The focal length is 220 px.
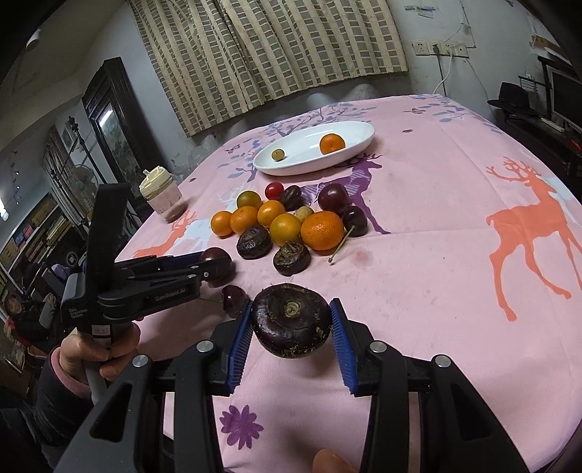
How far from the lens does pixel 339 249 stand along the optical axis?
0.223 m

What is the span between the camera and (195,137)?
1378 millimetres

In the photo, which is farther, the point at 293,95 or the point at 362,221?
the point at 293,95

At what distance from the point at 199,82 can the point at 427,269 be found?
4.948 ft

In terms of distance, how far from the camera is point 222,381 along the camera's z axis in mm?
63

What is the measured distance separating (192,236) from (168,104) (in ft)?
4.932

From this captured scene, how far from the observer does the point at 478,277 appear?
0.444 ft

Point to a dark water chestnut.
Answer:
(291, 320)

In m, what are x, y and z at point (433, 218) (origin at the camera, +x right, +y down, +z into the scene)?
(0.149, -0.031, 0.201)

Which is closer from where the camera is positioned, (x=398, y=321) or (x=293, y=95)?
(x=398, y=321)

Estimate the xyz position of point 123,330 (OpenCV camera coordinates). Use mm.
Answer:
(-145, 71, 142)

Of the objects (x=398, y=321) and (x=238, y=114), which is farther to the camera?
(x=238, y=114)

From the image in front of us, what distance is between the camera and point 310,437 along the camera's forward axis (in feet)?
0.319

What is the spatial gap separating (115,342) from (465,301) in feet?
0.937

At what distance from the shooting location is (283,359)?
0.508ft

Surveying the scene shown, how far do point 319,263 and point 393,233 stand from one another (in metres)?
0.081

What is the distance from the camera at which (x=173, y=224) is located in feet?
1.476

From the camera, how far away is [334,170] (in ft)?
1.162

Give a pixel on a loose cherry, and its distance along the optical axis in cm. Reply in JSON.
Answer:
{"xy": [233, 298], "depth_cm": 20.0}
